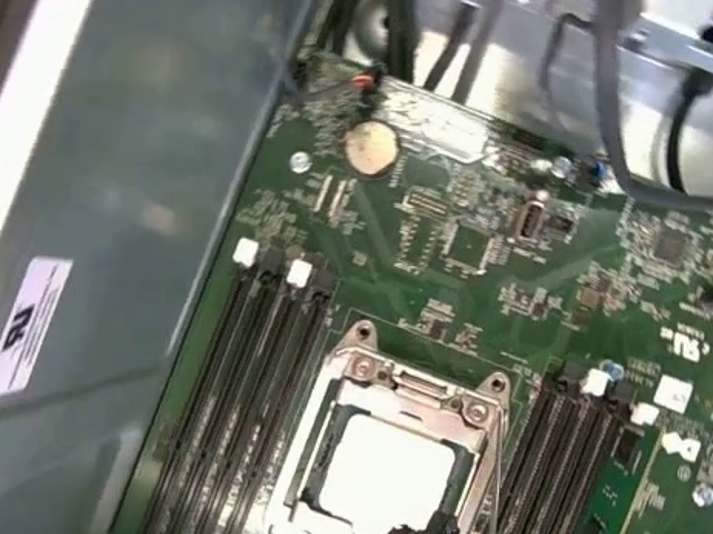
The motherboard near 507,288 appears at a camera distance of 24 centimeters.
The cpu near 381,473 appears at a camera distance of 22 centimeters.
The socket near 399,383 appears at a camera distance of 23 centimeters.
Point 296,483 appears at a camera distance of 23 centimeters.
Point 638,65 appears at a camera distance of 26 centimeters.
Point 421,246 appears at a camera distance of 24 centimeters.
